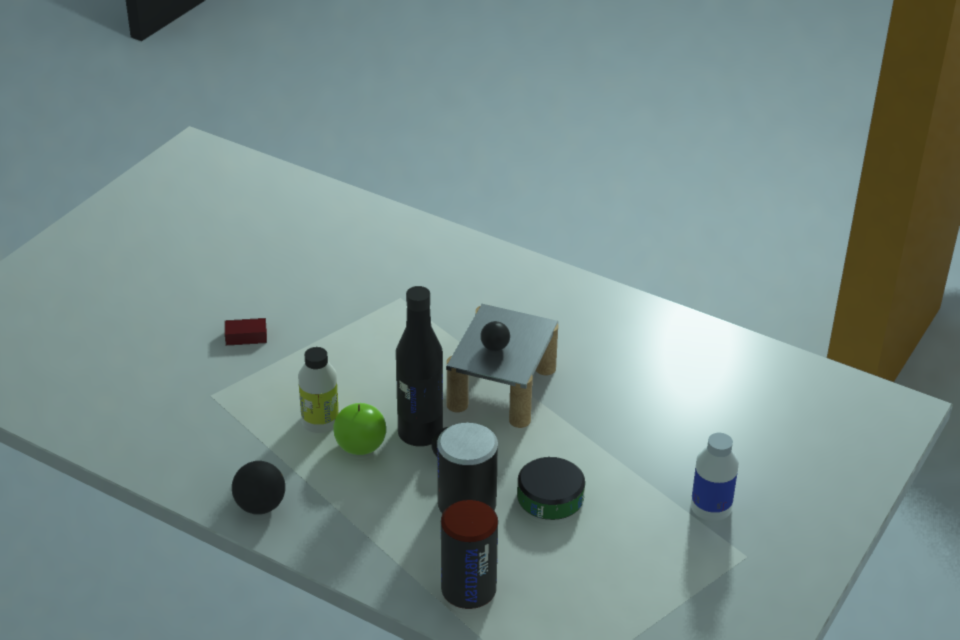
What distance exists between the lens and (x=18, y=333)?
91.84 inches

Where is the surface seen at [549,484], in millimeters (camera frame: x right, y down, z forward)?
(87, 205, 2059)

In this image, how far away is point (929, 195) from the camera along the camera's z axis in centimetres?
308.3

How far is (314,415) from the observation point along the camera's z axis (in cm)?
215.9

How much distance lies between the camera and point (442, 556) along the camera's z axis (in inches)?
75.38

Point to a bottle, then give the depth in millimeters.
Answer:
[419,373], 2081 millimeters

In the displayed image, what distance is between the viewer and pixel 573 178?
401.1 centimetres

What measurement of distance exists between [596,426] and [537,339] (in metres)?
0.140

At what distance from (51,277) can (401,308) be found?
52.2 centimetres

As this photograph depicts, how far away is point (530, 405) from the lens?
2.177 metres

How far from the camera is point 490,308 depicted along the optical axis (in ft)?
7.424

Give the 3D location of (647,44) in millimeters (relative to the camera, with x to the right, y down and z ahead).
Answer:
(459, -755, 4524)

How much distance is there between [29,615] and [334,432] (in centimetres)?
106.9

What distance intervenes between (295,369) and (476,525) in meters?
0.497

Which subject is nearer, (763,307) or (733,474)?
(733,474)

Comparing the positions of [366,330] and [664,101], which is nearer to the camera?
[366,330]

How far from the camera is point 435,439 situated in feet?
6.953

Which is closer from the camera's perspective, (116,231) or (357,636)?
(116,231)
